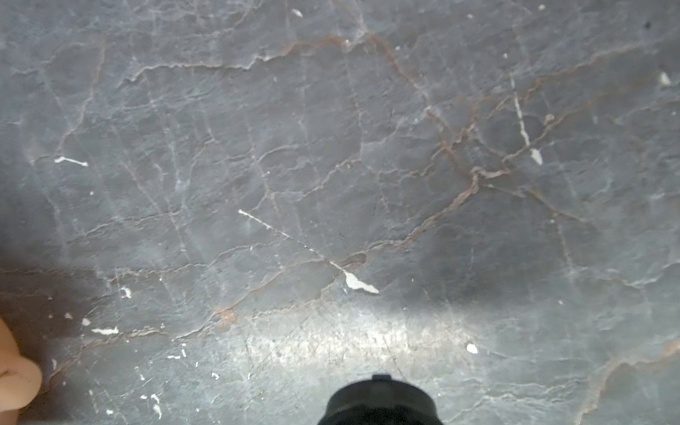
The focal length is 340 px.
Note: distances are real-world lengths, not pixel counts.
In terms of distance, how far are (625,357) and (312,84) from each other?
0.164 metres

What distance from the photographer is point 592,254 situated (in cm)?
12.2

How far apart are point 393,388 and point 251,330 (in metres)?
0.091

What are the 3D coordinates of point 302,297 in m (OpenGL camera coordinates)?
(-0.016, -0.035, -0.150)

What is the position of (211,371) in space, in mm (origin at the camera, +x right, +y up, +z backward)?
(-60, -71, -164)

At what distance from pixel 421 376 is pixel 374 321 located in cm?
3.2

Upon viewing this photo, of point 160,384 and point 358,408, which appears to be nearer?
point 358,408

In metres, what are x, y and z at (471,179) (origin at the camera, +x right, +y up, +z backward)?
(0.052, 0.012, -0.129)

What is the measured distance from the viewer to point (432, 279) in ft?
0.448

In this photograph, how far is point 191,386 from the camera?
0.548 ft

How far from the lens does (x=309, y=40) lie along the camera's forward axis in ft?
0.448

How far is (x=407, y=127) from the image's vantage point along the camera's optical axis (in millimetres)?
132

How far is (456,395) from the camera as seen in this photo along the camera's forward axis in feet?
0.459

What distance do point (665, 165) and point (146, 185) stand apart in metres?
0.208

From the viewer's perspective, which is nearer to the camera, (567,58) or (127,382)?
(567,58)

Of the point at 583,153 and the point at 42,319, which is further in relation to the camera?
the point at 42,319

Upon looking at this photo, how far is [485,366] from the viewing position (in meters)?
0.136

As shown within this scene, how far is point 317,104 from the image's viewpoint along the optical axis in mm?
139

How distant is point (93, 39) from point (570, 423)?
250 mm

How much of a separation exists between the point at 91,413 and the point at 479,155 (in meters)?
0.221

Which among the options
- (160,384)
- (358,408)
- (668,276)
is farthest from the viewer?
(160,384)

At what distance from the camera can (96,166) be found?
16.2 centimetres

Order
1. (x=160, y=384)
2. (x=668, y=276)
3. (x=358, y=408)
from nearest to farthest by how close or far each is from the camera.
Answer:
(x=358, y=408)
(x=668, y=276)
(x=160, y=384)
